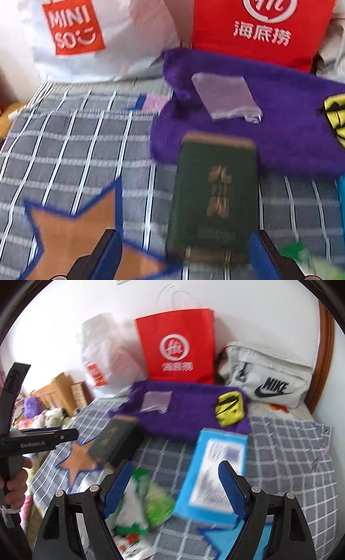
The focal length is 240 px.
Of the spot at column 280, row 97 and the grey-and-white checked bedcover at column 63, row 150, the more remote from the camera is the spot at column 280, row 97.
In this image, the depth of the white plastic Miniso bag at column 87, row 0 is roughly 0.251 m.
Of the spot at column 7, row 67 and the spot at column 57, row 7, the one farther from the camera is the spot at column 7, row 67.
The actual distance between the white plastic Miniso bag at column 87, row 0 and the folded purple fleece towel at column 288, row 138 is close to 0.327 m.
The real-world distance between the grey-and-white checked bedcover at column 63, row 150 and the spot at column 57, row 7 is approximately 0.196 m.
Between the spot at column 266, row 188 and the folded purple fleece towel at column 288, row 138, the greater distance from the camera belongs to the folded purple fleece towel at column 288, row 138.
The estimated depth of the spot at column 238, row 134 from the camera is 0.316 m.
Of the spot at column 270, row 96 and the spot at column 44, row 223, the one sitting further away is the spot at column 270, row 96.
